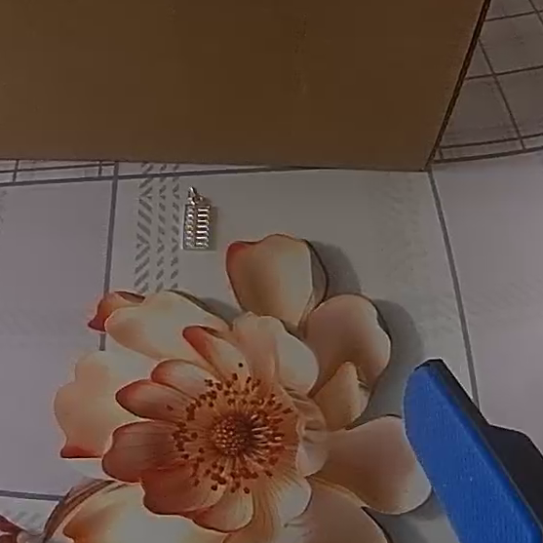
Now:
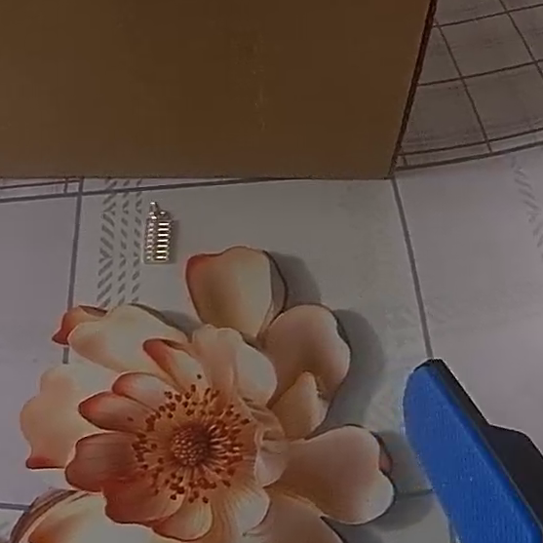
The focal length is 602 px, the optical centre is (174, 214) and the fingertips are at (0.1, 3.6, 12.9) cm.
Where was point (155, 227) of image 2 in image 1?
[194, 213]
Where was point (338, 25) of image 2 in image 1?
[395, 17]
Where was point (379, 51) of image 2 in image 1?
[432, 44]
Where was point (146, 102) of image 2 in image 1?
[194, 86]
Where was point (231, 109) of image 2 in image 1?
[279, 96]
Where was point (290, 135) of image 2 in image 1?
[334, 125]
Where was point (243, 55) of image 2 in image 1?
[298, 41]
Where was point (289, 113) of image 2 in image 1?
[336, 102]
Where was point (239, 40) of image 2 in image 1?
[296, 26]
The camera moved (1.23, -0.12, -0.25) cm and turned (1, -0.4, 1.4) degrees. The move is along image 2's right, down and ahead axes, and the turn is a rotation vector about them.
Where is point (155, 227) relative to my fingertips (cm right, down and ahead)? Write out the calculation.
In image 1: (194, 213)
Lens distortion: small
With the camera's turn undone = (194, 213) rotated by (-1, 0.4, -1.4) degrees = (198, 223)
Disparity in x = 198 - 155 = 43 px
Pixels from centre = 198 - 174 = 24 px
Depth = (focal length · move right - pixels from centre · move ahead) / disparity = (602 · 1.23 - 24 · (-0.25)) / 43 = (740.46 - (-6)) / 43 = 746.46 / 43 = 17.4 cm
Right of the camera = (x - centre x) · depth / focal length = (155 - 174) · 17.4 / 602 = -0.5 cm
Down from the camera = (y - centre y) · depth / focal length = (227 - 214) · 17.4 / 602 = 0.4 cm
From the fingertips = (right, down, depth) - fingertips = (-0.5, 0.4, 17.4) - (0.1, 3.6, 12.9) = (-0.6, -3.2, 4.5) cm
Would closing now pinch that exact spot? no
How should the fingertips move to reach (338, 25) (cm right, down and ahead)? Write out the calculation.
In image 1: (395, 17)
Lens distortion: too large to triangulate
Depth by eye ≈ 12.6 cm
Right of the camera ≈ 3.7 cm
Down from the camera ≈ -4.2 cm
From the fingertips = (right, down, depth) - fingertips = (3.7, -4.2, 12.6) - (0.1, 3.6, 12.9) = (3.6, -7.8, -0.3) cm
Would closing now pinch that exact spot? no
